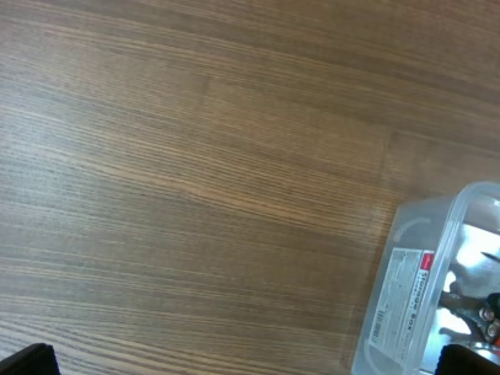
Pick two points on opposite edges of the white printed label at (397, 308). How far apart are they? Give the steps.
Physical size ≈ 7.8 cm
Opposite edges: (385, 353), (414, 250)
Size in pixels = √((414 - 385)² + (353 - 250)²) = 107 px
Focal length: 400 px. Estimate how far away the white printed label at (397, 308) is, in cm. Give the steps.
Distance = focal length × physical size / size in pixels = 400 × 7.8 / 107 = 29.2 cm
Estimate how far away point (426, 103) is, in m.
0.357
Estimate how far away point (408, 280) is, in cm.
28.6
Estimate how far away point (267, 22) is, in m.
0.332
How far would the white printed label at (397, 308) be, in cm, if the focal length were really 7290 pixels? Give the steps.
Distance = focal length × physical size / size in pixels = 7290 × 7.8 / 107 = 531.4 cm
